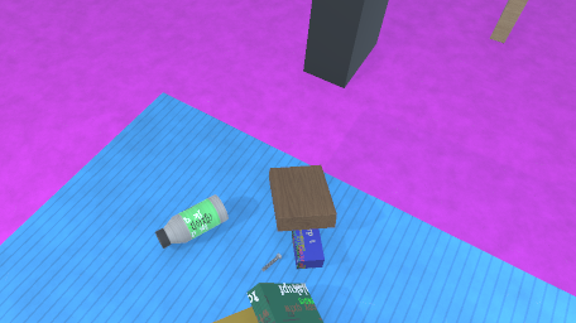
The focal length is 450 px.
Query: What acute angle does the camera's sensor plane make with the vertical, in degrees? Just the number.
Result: 54
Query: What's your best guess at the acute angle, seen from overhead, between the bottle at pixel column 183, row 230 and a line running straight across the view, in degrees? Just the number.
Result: 35
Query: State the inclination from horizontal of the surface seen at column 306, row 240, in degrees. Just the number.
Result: 0
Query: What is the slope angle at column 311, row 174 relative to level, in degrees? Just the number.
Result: 15
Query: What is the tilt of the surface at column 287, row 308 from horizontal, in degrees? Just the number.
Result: 44
